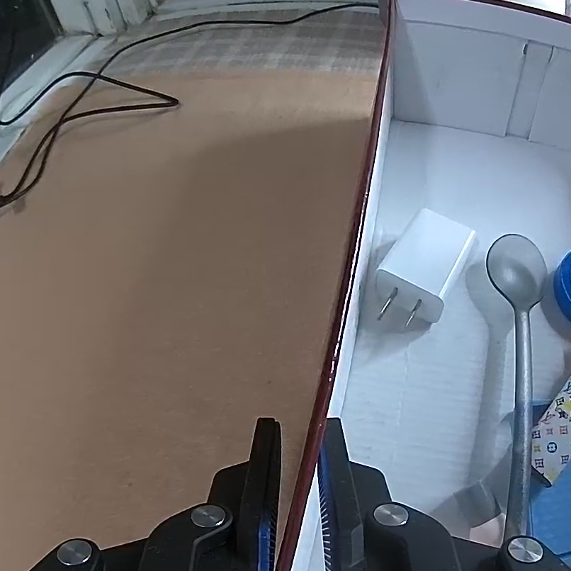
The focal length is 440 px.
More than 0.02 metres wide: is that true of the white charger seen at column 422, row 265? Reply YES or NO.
YES
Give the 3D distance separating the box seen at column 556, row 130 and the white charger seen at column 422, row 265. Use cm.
17.4 centimetres
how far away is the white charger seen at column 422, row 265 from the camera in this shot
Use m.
0.193 metres
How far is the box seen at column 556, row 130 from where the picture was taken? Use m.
0.248 metres
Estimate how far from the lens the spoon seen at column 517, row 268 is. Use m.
0.204 metres
